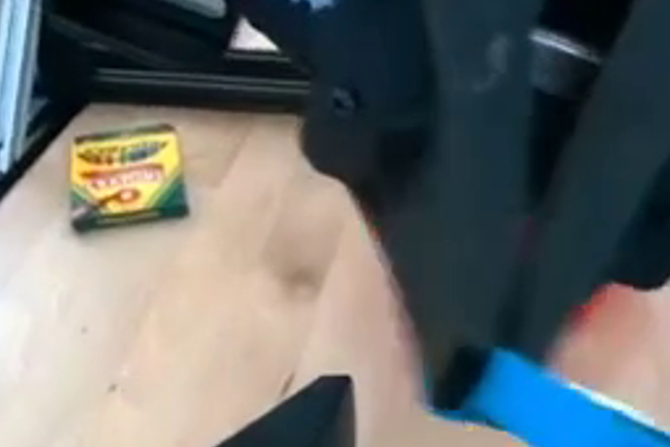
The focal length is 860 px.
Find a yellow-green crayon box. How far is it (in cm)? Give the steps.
Pixel: (124, 164)
Opposite edges: (71, 184), (180, 168)
Size in pixels = √((180 - 71)² + (184 - 168)²) = 110 px
True size ≈ 7.1 cm
Depth = focal length · true size / size in pixels = 860 · 7.1 / 110 = 55.5 cm
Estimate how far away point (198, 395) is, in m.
0.43
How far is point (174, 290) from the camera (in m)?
0.50
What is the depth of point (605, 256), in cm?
10.0
